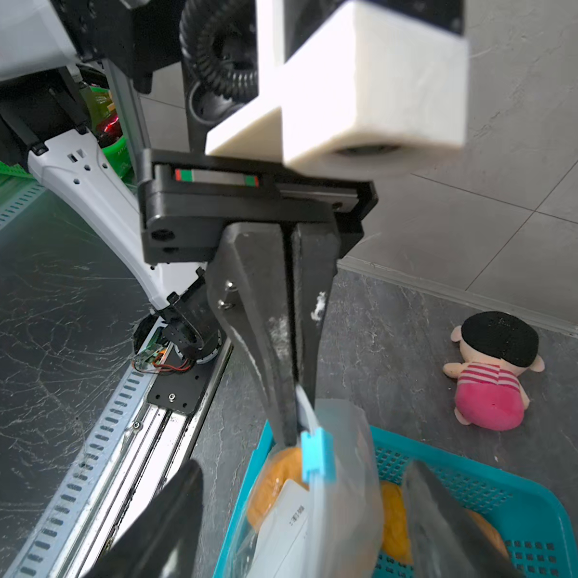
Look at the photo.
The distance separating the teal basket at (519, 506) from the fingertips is four hundred nineteen millimetres.
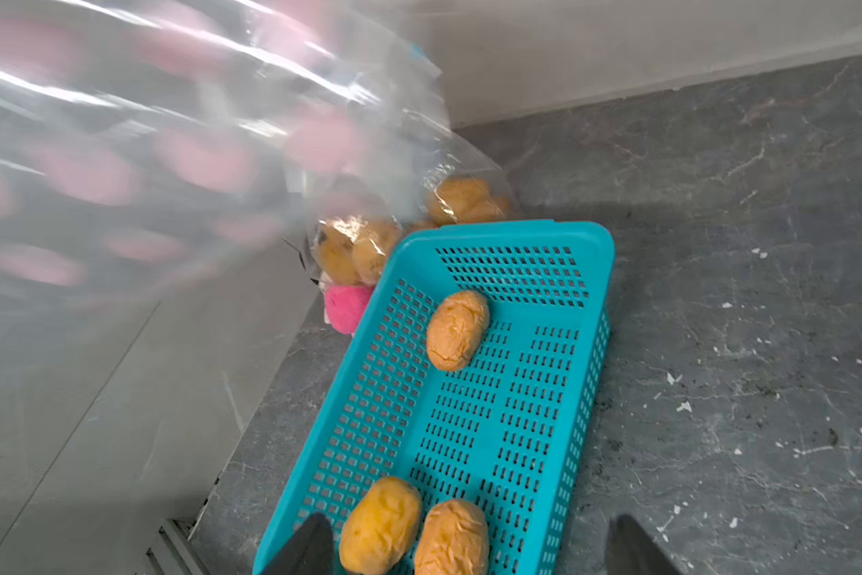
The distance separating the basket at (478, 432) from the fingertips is three hundred seventy-six millimetres.
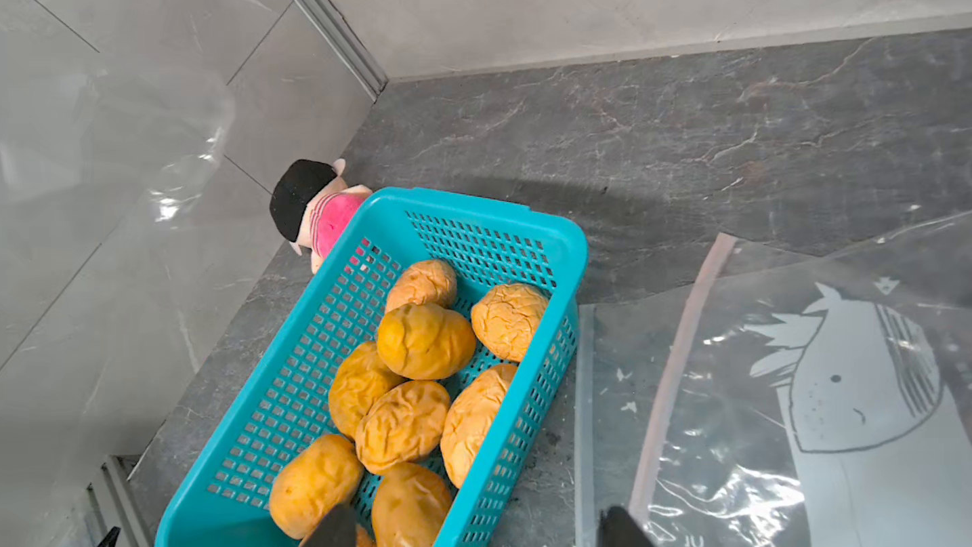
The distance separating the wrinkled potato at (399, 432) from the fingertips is two hundred ninety-four millimetres.
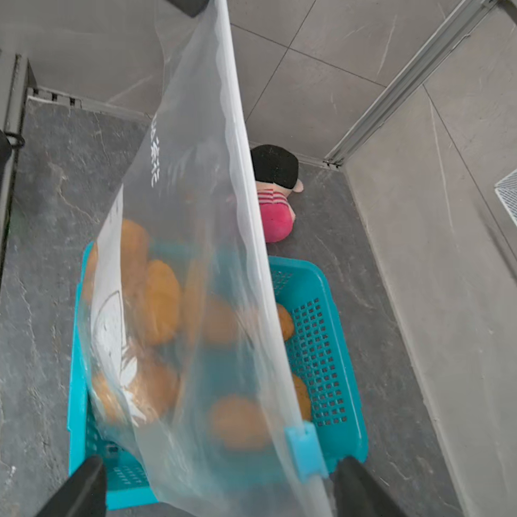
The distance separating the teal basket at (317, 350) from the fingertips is four hundred forty-nine millimetres.
